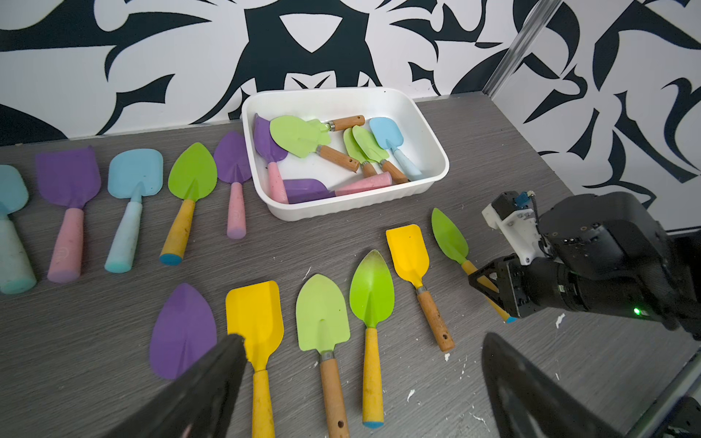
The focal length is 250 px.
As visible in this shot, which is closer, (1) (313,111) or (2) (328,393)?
(2) (328,393)

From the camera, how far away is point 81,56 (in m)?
0.361

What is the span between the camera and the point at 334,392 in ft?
0.960

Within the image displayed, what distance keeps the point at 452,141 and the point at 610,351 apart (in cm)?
48.2

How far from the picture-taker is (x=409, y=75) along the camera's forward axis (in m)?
0.653

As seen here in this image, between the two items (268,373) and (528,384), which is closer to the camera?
(528,384)

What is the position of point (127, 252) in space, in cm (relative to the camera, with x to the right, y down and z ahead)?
(-30.5, 5.2, 32.3)

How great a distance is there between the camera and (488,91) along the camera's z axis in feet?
2.651

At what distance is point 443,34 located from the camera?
599mm

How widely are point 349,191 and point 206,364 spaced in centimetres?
35.8

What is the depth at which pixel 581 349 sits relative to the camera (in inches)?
16.22

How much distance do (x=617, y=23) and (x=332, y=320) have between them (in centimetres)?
81.4

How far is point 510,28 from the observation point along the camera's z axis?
0.664 metres

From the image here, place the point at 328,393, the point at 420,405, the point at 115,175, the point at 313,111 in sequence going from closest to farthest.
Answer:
1. the point at 328,393
2. the point at 420,405
3. the point at 115,175
4. the point at 313,111

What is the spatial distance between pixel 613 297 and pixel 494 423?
228mm

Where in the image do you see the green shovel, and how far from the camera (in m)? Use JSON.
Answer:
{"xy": [449, 237], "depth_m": 0.455}

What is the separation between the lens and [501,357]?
8.2 cm

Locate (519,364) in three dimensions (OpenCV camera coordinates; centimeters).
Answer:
(5.0, 4.4, 7.5)
